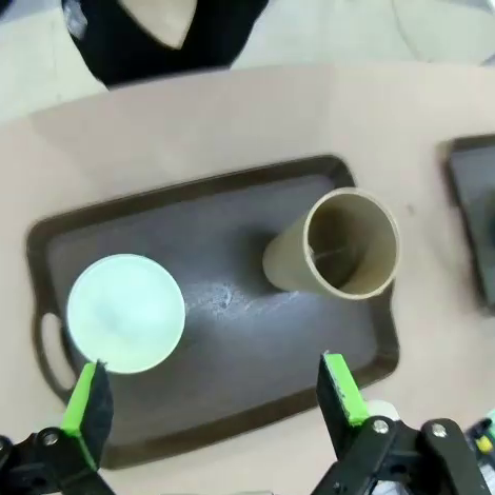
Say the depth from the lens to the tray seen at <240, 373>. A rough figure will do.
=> Roughly 42 cm.
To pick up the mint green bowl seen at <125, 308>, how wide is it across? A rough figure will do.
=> Around 12 cm, I'd say.
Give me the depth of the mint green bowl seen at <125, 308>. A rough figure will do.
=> Roughly 37 cm.
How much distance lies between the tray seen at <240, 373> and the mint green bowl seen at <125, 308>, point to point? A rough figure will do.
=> 15 cm
